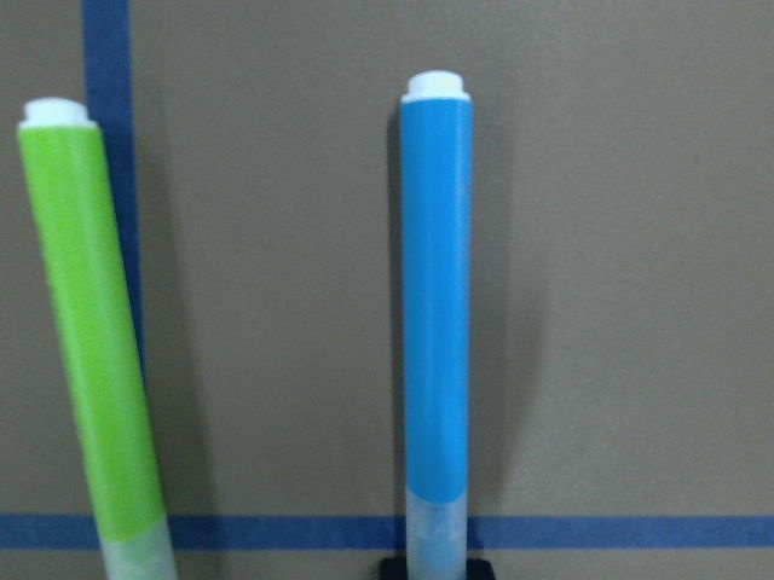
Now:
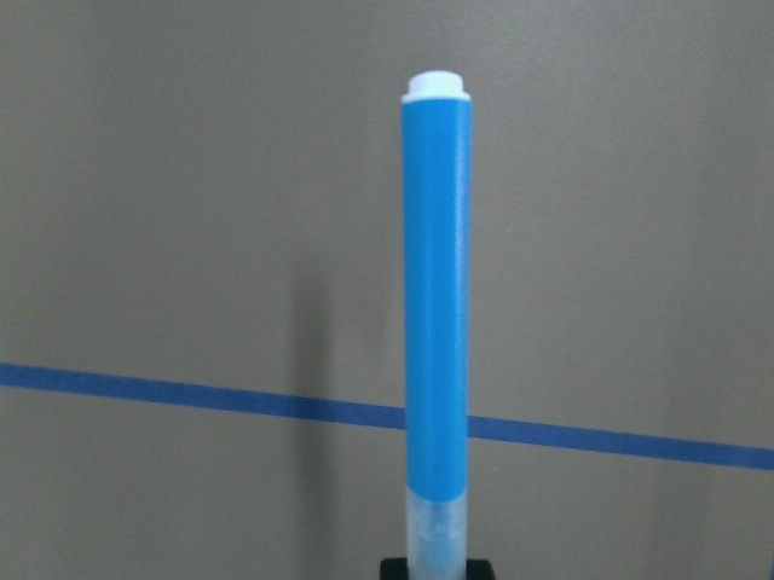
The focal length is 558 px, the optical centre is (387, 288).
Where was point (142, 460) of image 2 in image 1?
out of view
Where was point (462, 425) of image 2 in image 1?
moved
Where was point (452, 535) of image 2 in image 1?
moved
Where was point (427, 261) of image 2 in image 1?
moved
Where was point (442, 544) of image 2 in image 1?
moved
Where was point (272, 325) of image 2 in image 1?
[709, 420]
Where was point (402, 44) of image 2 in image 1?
out of view
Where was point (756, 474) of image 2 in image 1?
out of view
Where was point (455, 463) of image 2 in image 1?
moved
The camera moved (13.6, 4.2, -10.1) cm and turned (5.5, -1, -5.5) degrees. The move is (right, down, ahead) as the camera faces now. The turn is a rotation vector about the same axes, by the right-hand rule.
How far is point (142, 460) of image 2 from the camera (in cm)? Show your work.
In image 1: out of view, so can't triangulate
Depth by eye ≈ 24.8 cm
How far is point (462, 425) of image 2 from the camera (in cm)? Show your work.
In image 1: it moved, so can't triangulate
Depth by eye ≈ 12.9 cm
